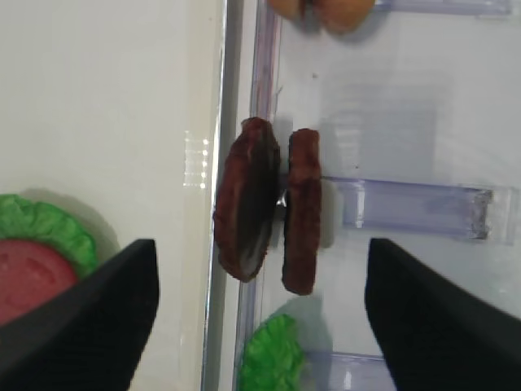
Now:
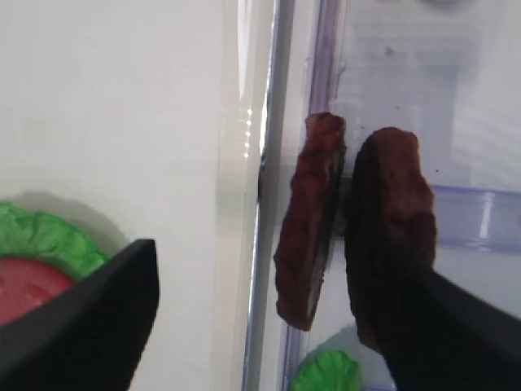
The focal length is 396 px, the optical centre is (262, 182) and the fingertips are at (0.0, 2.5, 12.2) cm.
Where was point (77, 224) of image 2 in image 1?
[69, 211]
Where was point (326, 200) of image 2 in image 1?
[249, 175]
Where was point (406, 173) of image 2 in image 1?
[304, 154]
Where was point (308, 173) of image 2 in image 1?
[236, 155]
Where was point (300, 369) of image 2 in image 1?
[254, 334]
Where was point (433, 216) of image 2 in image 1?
[319, 182]
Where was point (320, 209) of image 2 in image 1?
[243, 179]
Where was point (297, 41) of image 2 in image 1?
[244, 69]
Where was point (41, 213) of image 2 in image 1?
[41, 202]
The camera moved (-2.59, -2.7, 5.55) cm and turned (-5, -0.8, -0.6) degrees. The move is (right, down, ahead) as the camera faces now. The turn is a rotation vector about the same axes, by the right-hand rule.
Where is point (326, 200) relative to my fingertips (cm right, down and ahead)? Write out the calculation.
Match in image 1: (249, 175)
Lens distortion: small
Without the rotation = (249, 175) rotated by (5, 0.8, 0.6) degrees = (255, 140)
Parallax in x = 255 − 326 = -71 px
Pixels from centre = 255 − 262 = -7 px
Depth = (focal length × move right − pixels from centre × move ahead) / parallax = (396 × (-2.59) − (-7) × 5.55) / (-71) = (-1025.64 − (-38.85)) / (-71) = -986.79 / (-71) = 13.9 cm
Right of the camera = (x − centre x) × depth / focal length = (326 − 262) × 13.9 / 396 = 2.2 cm
Down from the camera = (y − centre y) × depth / focal length = (200 − 182) × 13.9 / 396 = 0.6 cm
Offset = (right, down, depth) − fingertips = (2.2, 0.6, 13.9) − (0.0, 2.5, 12.2) = (2.2, -1.9, 1.7) cm
Between the fingers? no
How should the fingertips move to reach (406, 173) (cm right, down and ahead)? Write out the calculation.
Match in image 1: (304, 154)
Lens distortion: small
Without the rotation = (304, 154) rotated by (5, 0.8, 0.6) degrees = (311, 119)
Parallax in x = 311 − 406 = -95 px
Pixels from centre = 311 − 262 = 49 px
Depth = (focal length × move right − pixels from centre × move ahead) / parallax = (396 × (-2.59) − 49 × 5.55) / (-95) = (-1025.64 − 271.95) / (-95) = -1297.59 / (-95) = 13.7 cm
Right of the camera = (x − centre x) × depth / focal length = (406 − 262) × 13.7 / 396 = 5.0 cm
Down from the camera = (y − centre y) × depth / focal length = (173 − 182) × 13.7 / 396 = -0.3 cm
Offset = (right, down, depth) − fingertips = (5.0, -0.3, 13.7) − (0.0, 2.5, 12.2) = (5.0, -2.8, 1.5) cm
Between the fingers? no
